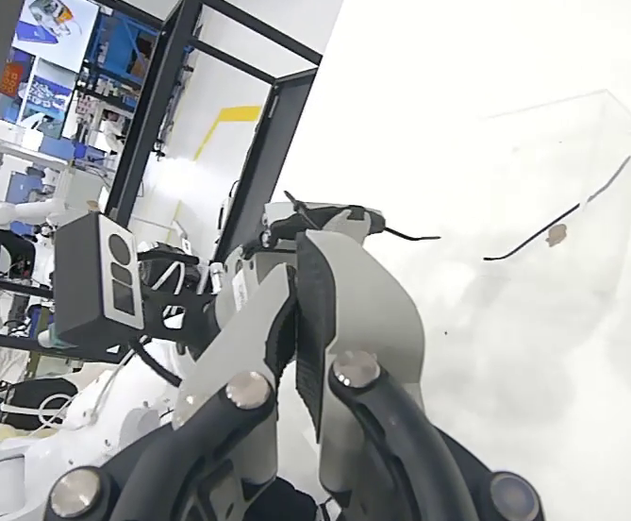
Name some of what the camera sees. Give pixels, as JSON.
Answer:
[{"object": "clear plastic container", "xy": [613, 118]}]

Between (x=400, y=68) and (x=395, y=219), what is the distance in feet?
0.536

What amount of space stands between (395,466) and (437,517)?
0.035ft

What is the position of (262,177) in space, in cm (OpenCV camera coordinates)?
(-13.9, -19.2, 113.9)

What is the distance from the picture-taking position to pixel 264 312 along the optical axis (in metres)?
0.107

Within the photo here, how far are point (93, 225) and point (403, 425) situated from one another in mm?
206

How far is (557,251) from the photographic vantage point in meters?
0.268

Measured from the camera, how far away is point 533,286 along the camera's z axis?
0.905ft

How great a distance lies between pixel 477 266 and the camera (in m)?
0.314

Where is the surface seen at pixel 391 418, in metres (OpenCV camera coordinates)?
(0.012, 0.028, 0.078)

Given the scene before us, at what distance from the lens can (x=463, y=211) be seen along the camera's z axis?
1.102 feet

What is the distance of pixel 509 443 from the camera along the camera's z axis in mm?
266

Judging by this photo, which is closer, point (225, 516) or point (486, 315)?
point (225, 516)

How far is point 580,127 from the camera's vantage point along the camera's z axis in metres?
0.273

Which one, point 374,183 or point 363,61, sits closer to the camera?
point 374,183

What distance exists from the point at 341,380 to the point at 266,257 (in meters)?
0.187

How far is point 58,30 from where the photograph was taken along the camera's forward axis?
369.8 centimetres

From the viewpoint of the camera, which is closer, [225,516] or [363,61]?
[225,516]
